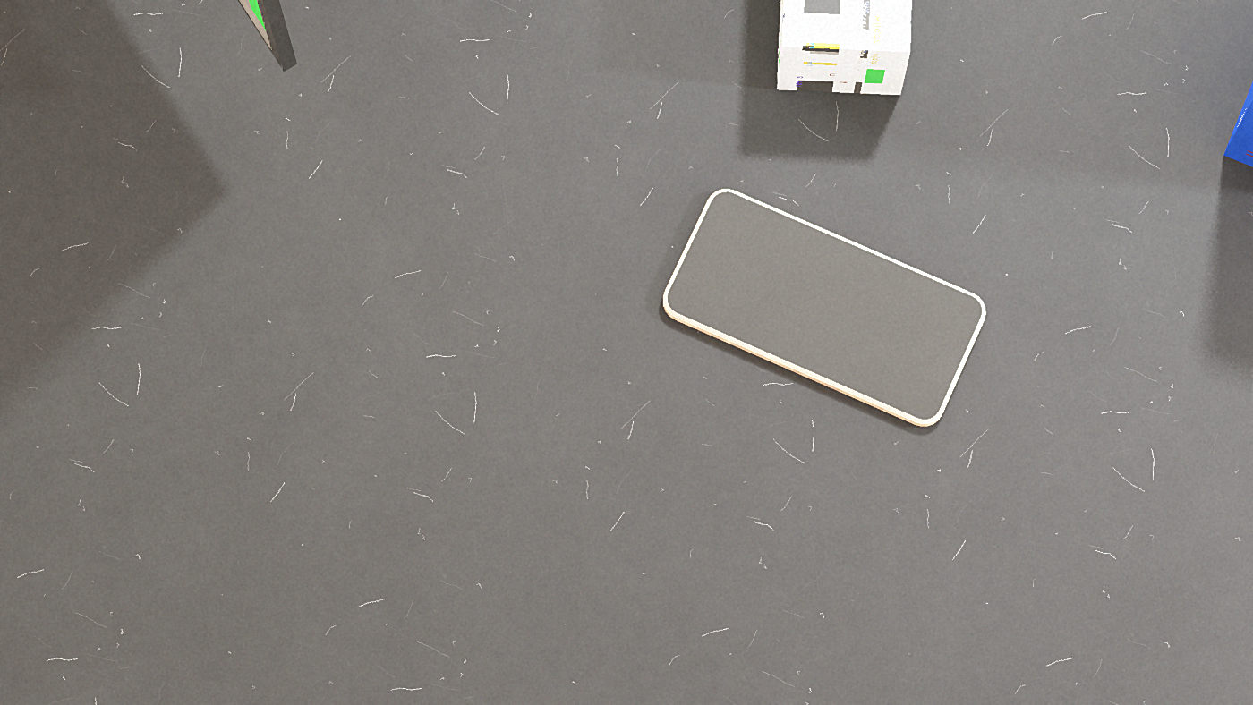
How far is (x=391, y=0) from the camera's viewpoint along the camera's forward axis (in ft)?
5.926

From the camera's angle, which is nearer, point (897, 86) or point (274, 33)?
point (274, 33)

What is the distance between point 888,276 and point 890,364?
0.157 feet

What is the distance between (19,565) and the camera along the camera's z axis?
172.4 cm

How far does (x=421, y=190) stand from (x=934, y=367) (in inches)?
11.39

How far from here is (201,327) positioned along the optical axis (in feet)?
5.767

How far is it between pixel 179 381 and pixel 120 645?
0.143 metres

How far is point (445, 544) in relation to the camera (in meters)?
1.726

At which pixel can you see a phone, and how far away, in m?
(824, 307), 1.751 m

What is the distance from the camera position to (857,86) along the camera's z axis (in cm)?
178.0

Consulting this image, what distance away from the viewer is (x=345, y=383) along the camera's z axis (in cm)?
174.9

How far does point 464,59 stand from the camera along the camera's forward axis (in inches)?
70.76

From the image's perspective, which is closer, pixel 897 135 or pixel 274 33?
pixel 274 33

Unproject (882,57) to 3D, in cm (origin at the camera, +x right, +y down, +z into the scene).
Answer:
(13.4, -15.4, 173.7)

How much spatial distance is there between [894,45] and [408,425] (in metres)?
0.322

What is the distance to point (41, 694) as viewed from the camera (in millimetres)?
1706

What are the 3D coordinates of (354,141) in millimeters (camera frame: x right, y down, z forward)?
(-146, -113, 1785)
